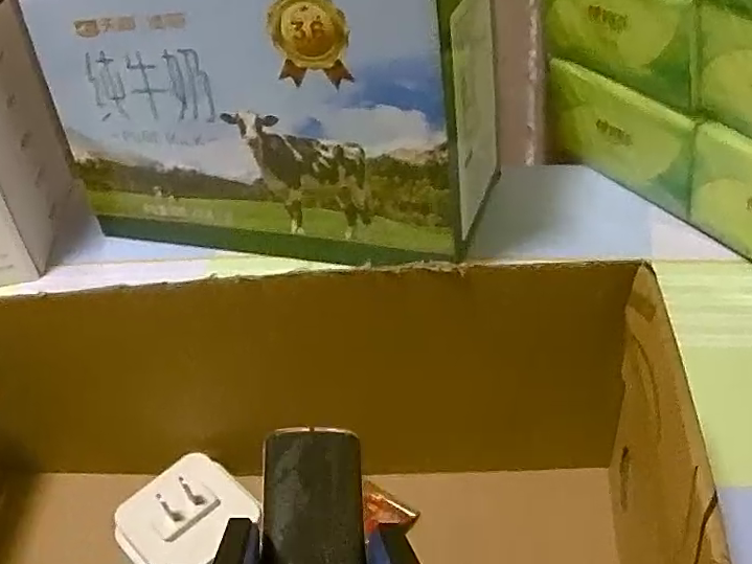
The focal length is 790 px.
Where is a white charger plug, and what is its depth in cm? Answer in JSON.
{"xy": [172, 519], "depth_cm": 34.8}
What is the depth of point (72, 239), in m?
0.585
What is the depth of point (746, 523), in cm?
32.5
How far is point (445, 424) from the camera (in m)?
0.350
